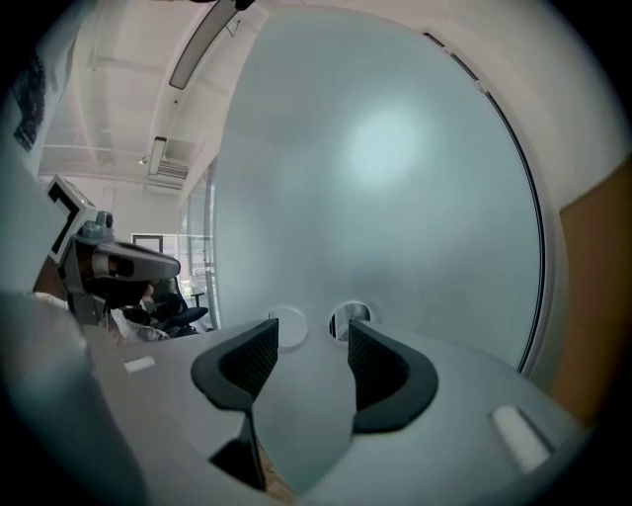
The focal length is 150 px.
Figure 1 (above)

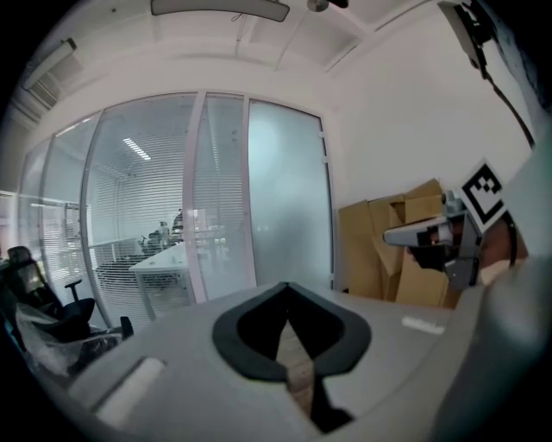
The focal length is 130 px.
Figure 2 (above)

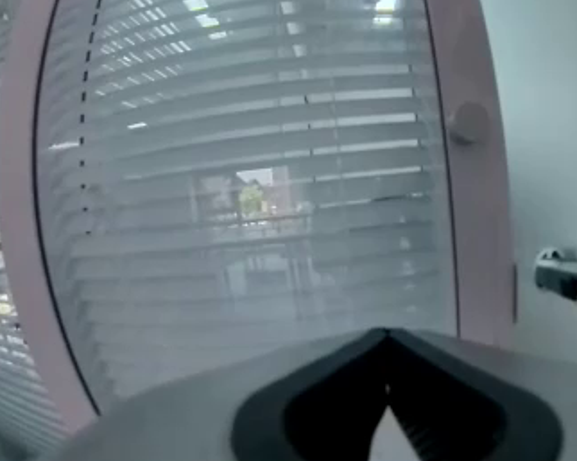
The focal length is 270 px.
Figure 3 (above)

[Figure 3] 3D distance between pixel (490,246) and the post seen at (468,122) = 0.10 m
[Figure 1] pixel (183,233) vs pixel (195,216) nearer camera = pixel (195,216)
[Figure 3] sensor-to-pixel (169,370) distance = 0.25 m
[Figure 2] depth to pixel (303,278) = 1.17 m
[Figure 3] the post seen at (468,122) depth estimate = 0.16 m
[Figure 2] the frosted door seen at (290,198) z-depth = 1.13 m
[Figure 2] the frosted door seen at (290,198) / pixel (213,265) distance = 0.83 m
